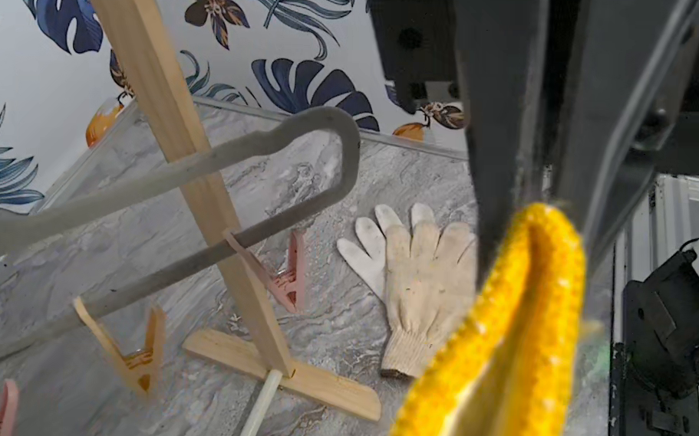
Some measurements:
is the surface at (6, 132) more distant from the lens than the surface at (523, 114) yes
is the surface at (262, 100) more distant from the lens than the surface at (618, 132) yes
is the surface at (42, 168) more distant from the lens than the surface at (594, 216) yes
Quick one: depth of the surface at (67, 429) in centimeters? around 51.1 cm
